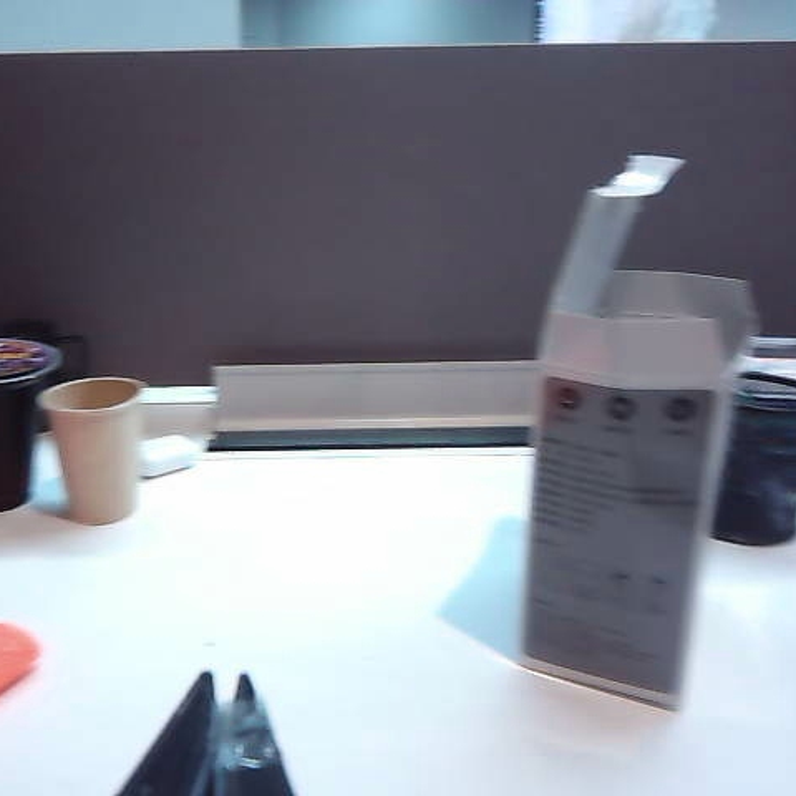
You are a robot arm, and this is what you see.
Would the mask box at (x=630, y=481) have to move leftward in the picture to reach its centre? Format: JSON Answer: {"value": "yes"}
If the image were rotated by two quarter turns, would the mask box at (x=630, y=481) sit on the right or left? Format: JSON Answer: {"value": "left"}
